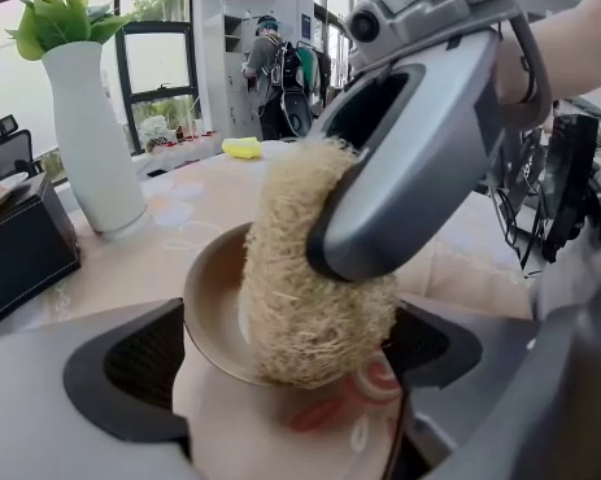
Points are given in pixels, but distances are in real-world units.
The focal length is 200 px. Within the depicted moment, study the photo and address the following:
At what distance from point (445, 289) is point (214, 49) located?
8.692ft

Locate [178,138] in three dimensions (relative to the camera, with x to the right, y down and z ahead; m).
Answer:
(-1.530, -1.240, 1.945)

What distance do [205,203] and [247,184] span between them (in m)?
0.078

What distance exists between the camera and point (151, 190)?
275mm

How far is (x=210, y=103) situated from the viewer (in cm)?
187.7

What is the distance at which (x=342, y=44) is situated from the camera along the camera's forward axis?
370.4 centimetres

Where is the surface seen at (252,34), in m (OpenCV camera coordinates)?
(-0.483, -2.217, 1.365)

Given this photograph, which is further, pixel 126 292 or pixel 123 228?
pixel 123 228

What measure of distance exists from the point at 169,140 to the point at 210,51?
1184 mm

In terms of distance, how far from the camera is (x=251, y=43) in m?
1.440

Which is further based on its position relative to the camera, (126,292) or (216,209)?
(216,209)

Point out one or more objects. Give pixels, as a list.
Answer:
- bowl [216, 313]

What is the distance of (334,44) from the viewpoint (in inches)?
137.72

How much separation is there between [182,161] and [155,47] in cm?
147.8

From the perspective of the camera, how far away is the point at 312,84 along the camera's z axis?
106.89 inches

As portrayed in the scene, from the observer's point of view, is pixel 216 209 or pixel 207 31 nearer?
pixel 216 209

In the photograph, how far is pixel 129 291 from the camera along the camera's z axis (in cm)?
13.7

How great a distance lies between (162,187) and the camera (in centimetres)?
28.6
